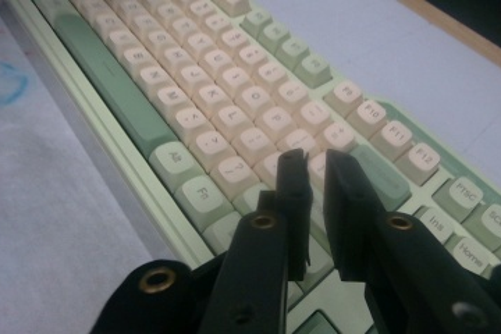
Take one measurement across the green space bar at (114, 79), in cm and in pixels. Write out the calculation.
Physical size ≈ 1.7 cm
Opposite edges: (99, 92), (124, 72)
Size in pixels = √((124 - 99)² + (92 - 72)²) = 32 px
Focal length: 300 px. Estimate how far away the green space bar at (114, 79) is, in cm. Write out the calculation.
Distance from the camera = focal length × physical size / size in pixels = 300 × 1.7 / 32 = 15.9 cm
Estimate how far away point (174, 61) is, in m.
0.174
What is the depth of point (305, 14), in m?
0.295
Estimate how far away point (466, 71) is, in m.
0.295
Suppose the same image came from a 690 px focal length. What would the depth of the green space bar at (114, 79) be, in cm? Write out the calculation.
Distance from the camera = focal length × physical size / size in pixels = 690 × 1.7 / 32 = 36.7 cm
